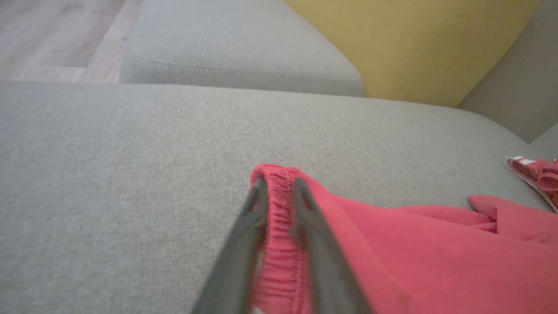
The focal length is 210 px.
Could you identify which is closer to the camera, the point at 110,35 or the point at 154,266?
the point at 154,266

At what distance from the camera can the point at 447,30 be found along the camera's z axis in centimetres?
43.8

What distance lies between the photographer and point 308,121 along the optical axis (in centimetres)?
25.8

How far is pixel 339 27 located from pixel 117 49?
1066mm

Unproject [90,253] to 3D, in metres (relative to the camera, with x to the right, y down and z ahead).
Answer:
(-0.107, 0.050, 0.115)

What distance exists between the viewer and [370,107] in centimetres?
33.6

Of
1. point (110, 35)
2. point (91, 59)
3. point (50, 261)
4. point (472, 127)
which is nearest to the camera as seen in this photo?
point (50, 261)

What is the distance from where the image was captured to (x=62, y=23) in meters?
1.069

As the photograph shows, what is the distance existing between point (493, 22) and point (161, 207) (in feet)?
2.341

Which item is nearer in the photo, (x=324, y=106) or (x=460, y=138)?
(x=324, y=106)

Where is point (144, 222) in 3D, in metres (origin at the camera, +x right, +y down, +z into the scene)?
(-0.086, 0.036, 0.134)

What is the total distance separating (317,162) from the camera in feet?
0.677

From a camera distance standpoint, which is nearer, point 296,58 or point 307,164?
point 307,164

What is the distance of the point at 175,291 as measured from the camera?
0.113 meters

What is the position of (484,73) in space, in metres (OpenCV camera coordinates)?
(0.579, -0.261, 0.570)

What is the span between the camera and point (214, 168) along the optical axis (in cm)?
17.4

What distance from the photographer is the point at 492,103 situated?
58.9 cm

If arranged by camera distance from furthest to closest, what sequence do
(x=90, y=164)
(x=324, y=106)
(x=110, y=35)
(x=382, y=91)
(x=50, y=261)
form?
1. (x=110, y=35)
2. (x=382, y=91)
3. (x=324, y=106)
4. (x=90, y=164)
5. (x=50, y=261)

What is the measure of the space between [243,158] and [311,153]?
70mm

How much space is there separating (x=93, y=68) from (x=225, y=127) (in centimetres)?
106.4

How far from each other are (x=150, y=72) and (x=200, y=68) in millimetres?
86

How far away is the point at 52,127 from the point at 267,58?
378 mm

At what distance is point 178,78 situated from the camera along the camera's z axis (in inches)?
15.02
